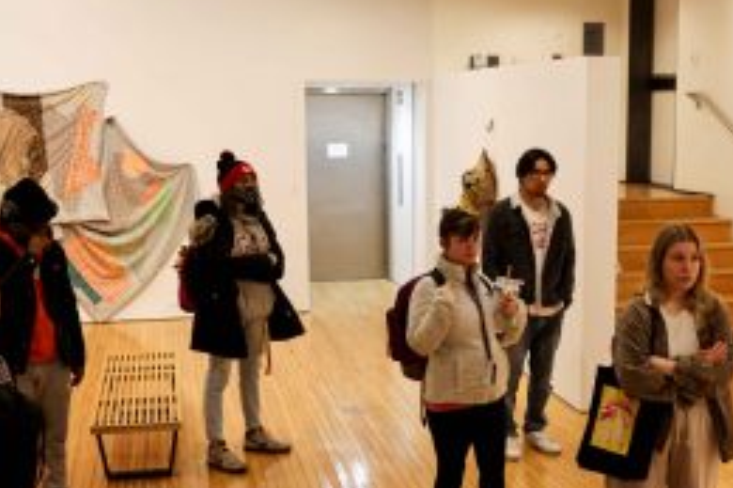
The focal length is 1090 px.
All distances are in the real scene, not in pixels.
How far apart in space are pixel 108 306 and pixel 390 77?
3.48 metres

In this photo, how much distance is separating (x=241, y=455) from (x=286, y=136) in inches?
197

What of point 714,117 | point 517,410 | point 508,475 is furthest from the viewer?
point 714,117

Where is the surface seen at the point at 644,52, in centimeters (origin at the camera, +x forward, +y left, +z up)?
(1111, -285, 196)

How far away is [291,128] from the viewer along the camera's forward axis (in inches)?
416

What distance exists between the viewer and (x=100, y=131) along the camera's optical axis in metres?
10.2

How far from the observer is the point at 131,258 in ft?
34.1

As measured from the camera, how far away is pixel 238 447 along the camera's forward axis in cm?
634

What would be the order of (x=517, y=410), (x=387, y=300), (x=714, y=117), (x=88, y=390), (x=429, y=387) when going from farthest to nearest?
1. (x=387, y=300)
2. (x=714, y=117)
3. (x=88, y=390)
4. (x=517, y=410)
5. (x=429, y=387)

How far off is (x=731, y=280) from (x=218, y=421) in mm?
4667

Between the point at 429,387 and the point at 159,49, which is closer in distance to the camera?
the point at 429,387

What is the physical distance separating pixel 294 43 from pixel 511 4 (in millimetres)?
2237

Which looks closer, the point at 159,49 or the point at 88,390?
the point at 88,390

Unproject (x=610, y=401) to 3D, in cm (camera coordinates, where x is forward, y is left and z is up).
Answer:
(358, -82, -53)

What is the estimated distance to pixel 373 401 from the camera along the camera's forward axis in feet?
24.0

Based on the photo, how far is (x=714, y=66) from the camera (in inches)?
377

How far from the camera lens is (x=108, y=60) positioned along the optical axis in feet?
33.5

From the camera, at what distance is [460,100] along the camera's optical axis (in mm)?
9896

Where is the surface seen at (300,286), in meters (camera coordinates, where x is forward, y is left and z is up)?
(10.83, 0.64, -0.42)

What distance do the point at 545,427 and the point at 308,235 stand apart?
563 centimetres

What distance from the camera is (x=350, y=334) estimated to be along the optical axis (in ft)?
31.6

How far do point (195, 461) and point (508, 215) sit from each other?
2181 millimetres
